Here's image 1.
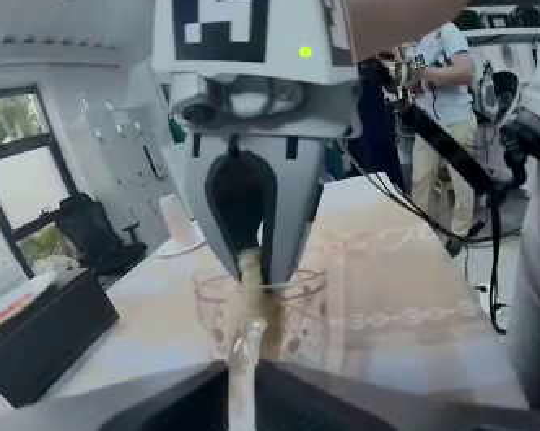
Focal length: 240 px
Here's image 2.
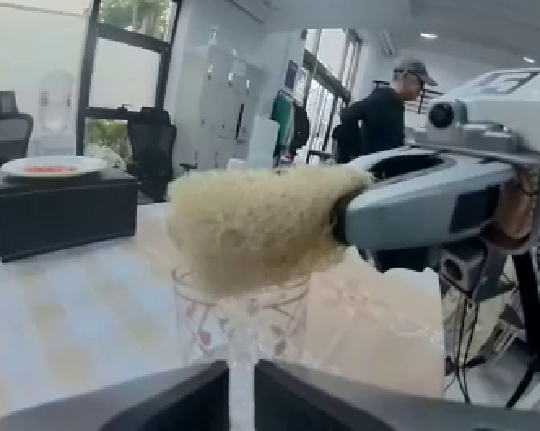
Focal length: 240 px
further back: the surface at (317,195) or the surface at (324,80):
The surface at (324,80)
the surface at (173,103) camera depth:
248.2 cm
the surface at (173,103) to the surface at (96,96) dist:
80.8 cm
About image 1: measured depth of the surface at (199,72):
10.4 cm
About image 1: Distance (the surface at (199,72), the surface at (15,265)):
220.2 cm
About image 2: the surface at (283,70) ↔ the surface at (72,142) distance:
307.3 cm
